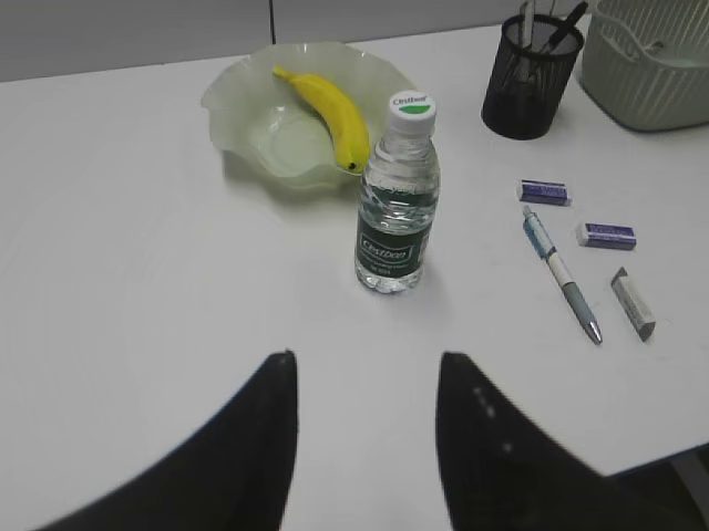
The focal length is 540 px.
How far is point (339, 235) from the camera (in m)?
0.50
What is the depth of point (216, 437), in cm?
8.3
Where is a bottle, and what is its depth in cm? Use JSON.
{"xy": [396, 200], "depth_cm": 37.5}
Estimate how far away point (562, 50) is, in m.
0.56
